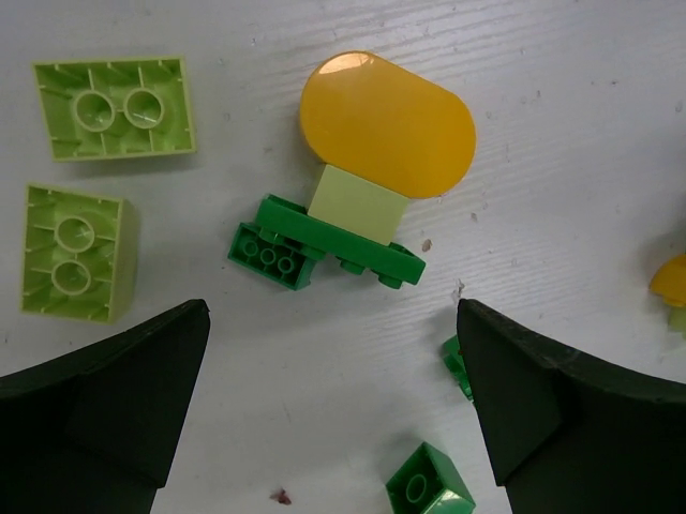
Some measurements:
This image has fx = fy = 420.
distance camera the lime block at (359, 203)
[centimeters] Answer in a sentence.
The z-distance from the camera to the lime block at (359, 203) is 14.6 cm.
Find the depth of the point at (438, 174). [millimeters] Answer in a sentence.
The distance between the lens and the point at (438, 174) is 147 mm.
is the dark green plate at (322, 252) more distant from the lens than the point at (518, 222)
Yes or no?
No
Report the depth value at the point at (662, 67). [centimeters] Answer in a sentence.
The camera is separated from the point at (662, 67) by 18.1 cm.
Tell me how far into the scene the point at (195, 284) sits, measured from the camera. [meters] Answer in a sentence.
The point at (195, 284) appears at a camera distance of 0.176 m.
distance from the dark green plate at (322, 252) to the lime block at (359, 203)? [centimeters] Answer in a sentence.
distance from the dark green plate at (322, 252) to the lime block at (359, 203) is roughly 2.2 cm
